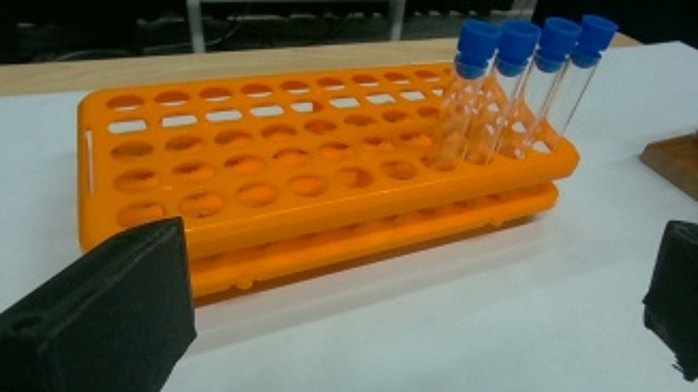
the bright blue cap at column 480, row 35_width: 14 mm
camera proximity the orange rack vs the bright blue cap at column 480, row 35: the bright blue cap
depth to the test tube at column 521, row 31: 193 mm
